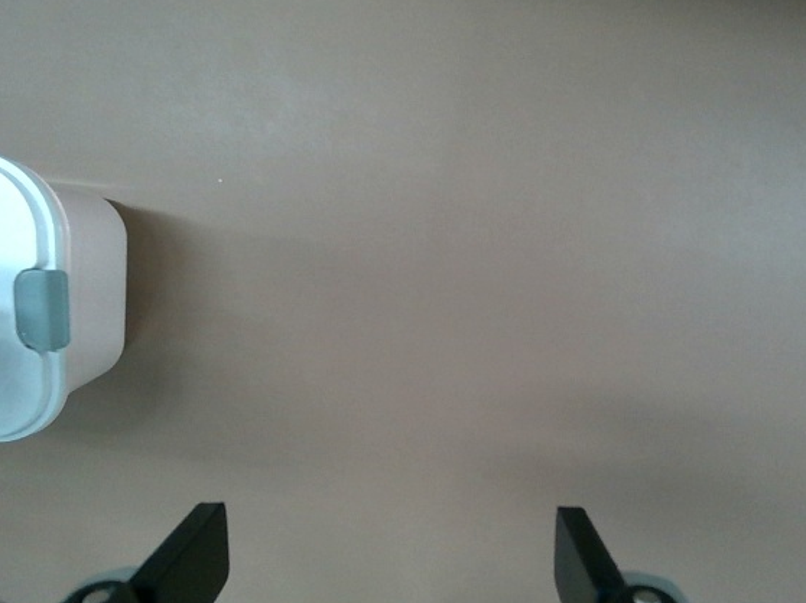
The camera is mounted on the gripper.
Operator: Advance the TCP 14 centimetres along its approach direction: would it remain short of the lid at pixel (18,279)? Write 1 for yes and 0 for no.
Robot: 1
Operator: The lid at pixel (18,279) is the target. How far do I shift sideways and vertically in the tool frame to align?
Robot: Left by 31 centimetres, up by 6 centimetres.
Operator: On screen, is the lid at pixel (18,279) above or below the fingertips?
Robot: Above.
